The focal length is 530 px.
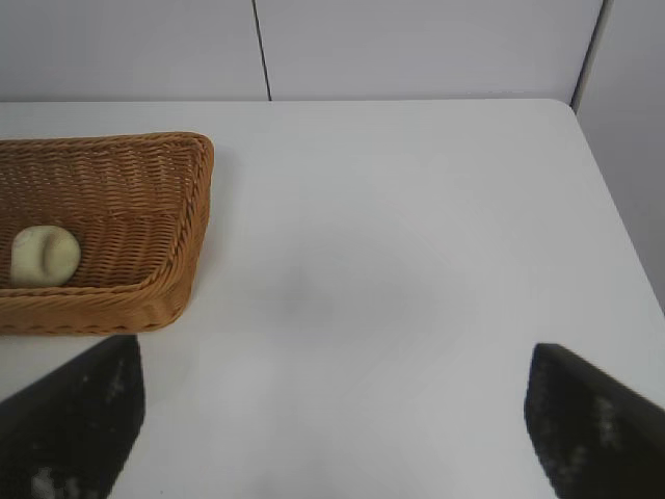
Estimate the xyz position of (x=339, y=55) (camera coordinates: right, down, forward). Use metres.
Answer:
(0.004, -0.218, 0.639)

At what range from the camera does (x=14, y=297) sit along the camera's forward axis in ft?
1.195

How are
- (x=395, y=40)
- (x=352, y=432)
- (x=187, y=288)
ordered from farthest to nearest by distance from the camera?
(x=395, y=40), (x=187, y=288), (x=352, y=432)

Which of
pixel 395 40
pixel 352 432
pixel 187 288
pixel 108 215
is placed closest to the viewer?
pixel 352 432

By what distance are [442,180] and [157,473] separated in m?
0.375

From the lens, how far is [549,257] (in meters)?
0.474

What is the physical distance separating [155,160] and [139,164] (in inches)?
0.62

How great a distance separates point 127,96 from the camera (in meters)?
0.694

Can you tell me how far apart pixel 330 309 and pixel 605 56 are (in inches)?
17.27

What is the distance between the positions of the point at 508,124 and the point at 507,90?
0.194 feet

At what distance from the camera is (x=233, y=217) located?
52.7 centimetres

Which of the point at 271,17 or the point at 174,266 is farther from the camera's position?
the point at 271,17

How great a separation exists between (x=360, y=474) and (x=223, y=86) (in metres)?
0.503

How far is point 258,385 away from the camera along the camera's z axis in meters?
0.393

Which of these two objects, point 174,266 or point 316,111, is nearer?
point 174,266

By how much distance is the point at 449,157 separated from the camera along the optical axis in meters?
0.585

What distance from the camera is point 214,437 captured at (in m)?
0.364

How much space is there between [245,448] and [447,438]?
13.5cm

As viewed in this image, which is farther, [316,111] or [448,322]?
[316,111]

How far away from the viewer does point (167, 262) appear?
1.228 ft

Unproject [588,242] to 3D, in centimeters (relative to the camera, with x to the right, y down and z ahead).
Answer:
(22.9, 0.4, 48.6)

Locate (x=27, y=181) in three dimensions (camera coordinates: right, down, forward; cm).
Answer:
(-28.7, -5.3, 50.1)

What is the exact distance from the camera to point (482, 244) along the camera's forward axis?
488 mm
